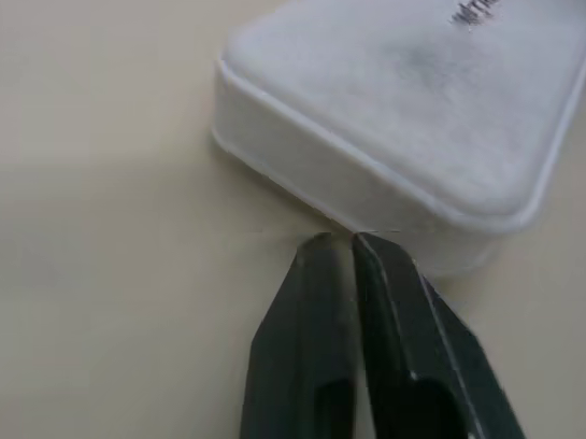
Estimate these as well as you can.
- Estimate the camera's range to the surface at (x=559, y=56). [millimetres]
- 135 mm
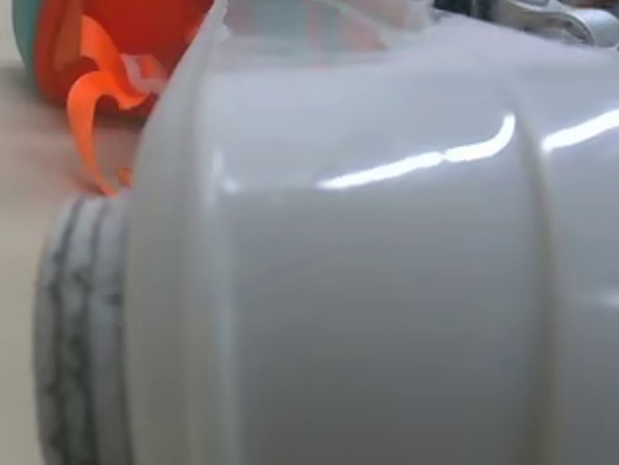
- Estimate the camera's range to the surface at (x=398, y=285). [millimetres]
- 53 mm
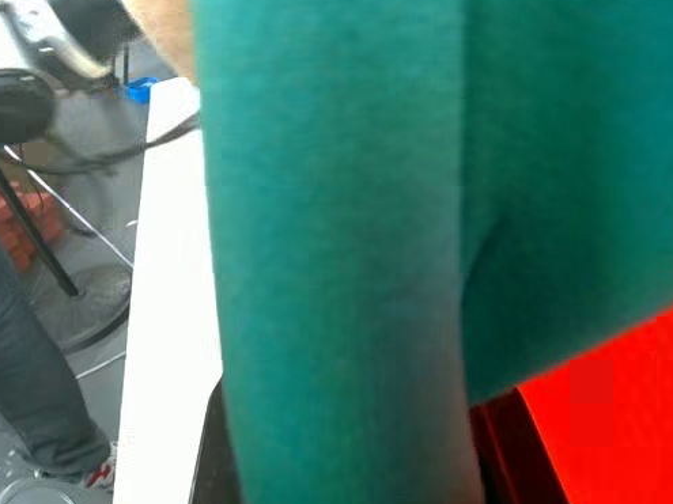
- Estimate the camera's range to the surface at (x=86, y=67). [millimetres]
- 300 mm
